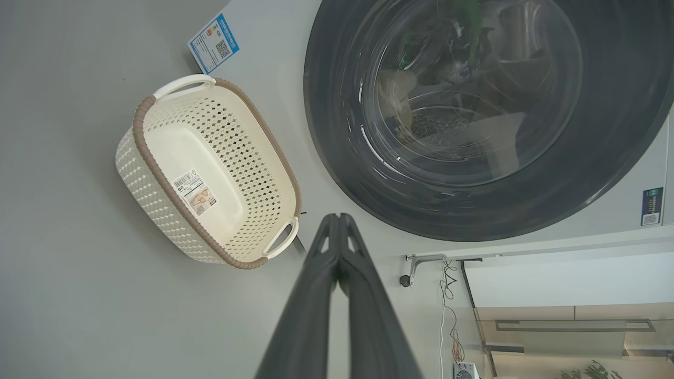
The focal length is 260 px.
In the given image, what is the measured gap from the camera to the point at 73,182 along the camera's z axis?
33.7cm

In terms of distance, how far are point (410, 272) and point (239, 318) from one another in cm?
105.6

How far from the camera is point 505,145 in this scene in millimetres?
422

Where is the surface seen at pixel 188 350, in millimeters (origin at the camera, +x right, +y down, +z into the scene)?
(-242, 274, 412)

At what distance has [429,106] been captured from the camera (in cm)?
44.6

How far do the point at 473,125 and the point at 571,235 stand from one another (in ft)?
0.801

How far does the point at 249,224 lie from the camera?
0.531 meters

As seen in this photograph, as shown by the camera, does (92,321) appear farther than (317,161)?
No

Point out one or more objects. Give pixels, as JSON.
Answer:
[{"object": "wheeled metal leg", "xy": [416, 263]}]

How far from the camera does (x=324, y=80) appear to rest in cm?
40.8

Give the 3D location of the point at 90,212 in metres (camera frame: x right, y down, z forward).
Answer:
(-0.343, 0.040, 0.346)

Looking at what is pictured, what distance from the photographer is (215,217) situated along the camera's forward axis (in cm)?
49.7

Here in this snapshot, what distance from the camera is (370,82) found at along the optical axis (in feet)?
1.443

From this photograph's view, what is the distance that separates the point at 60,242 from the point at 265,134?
329mm

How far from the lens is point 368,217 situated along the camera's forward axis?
1.817ft

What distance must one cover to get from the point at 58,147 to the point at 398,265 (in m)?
1.345
